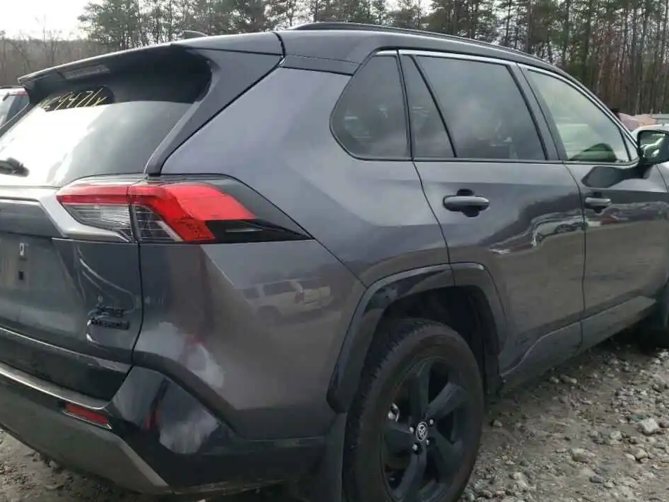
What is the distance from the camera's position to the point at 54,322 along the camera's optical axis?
1.93 m

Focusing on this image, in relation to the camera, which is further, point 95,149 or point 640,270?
point 640,270

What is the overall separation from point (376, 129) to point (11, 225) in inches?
48.6

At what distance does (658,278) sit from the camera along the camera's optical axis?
4.04 m

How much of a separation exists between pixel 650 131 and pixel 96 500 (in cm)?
366

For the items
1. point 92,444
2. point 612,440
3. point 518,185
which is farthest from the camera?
point 612,440

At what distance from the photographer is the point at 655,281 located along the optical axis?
13.2 ft

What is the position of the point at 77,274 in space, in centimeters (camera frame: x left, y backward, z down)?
(73, -184, 7)

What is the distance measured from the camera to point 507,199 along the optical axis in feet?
8.78

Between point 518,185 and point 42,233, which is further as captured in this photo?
point 518,185

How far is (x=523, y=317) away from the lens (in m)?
2.80

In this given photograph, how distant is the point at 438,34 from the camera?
2.81 metres

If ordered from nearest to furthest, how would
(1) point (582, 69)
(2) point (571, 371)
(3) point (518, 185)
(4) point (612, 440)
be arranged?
(3) point (518, 185)
(4) point (612, 440)
(2) point (571, 371)
(1) point (582, 69)

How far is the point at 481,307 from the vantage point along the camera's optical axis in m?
2.59

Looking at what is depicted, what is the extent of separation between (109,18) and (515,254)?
4672cm

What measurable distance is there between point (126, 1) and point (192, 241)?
48.3 meters

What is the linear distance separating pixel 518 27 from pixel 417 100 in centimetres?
4579

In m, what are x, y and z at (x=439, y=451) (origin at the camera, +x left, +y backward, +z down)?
(-0.39, -2.45, 0.75)

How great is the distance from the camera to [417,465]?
93.4 inches

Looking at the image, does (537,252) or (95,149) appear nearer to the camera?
(95,149)

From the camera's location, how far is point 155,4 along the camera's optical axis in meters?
46.7

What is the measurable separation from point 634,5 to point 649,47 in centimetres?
393

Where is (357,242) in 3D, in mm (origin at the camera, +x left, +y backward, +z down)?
(-69, -2028, -24)
